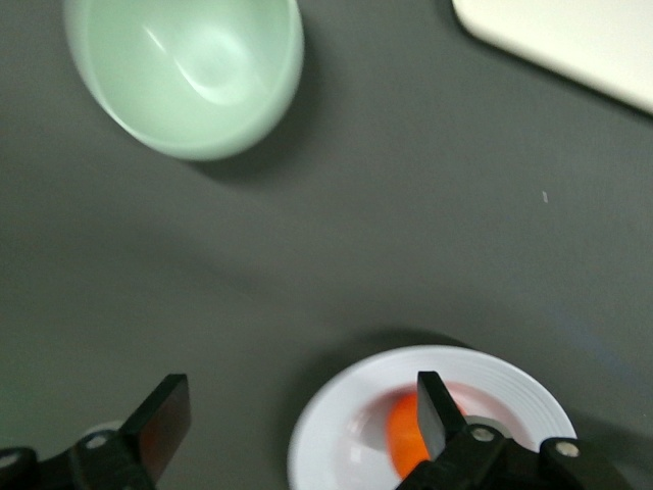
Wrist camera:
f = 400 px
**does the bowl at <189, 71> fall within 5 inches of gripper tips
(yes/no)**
no

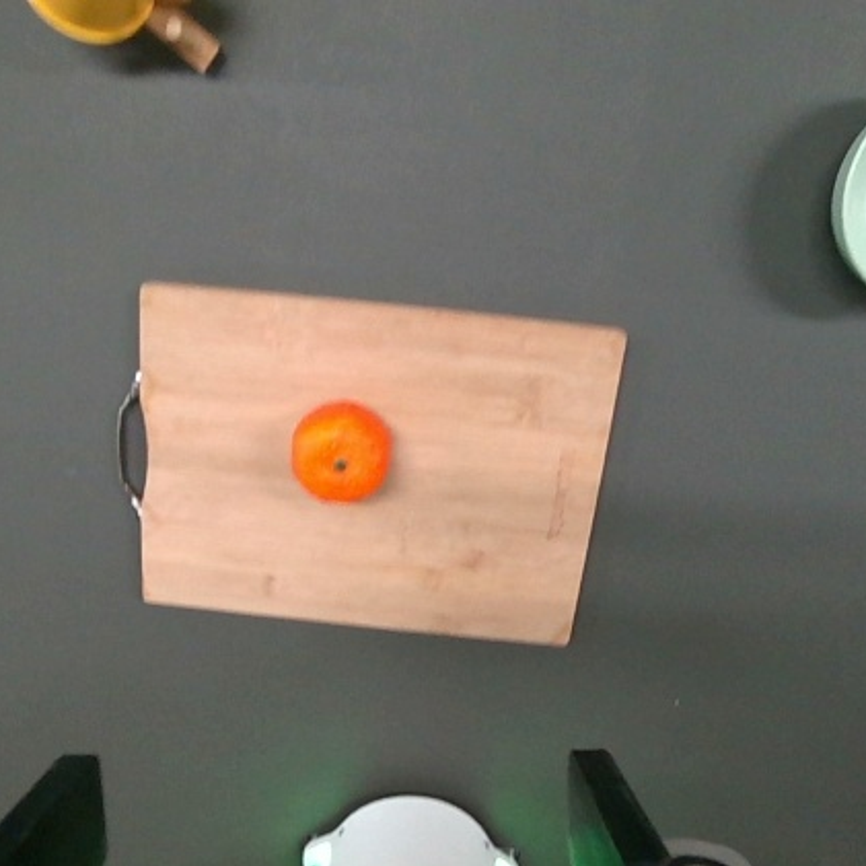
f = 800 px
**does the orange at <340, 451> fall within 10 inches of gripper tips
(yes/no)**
no

